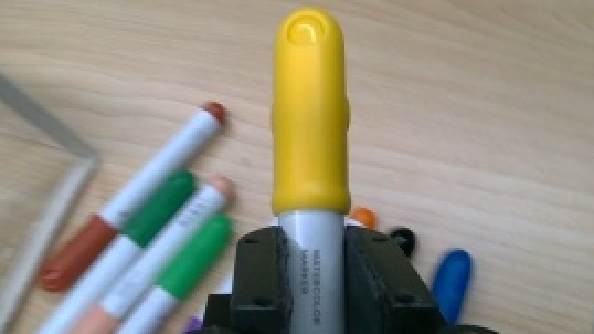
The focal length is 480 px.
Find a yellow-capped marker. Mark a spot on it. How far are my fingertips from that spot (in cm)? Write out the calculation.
Where the fingertips would meet: at (308, 269), depth: about 11.2 cm
Yellow-capped marker: at (310, 133), depth: about 10.8 cm
Ahead = object depth - fingertip depth = 10.8 - 11.2 = -0.4 cm
Right of the fingertips: about 0.0 cm
Down from the fingertips: about -3.1 cm
Distance = sqrt(ahead^2 + right^2 + down^2) = sqrt((-0.4)^2 + 0.0^2 + (-3.1)^2) = 3.1 cm
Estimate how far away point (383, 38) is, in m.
0.277
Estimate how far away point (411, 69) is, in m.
0.267
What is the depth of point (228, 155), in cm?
26.7
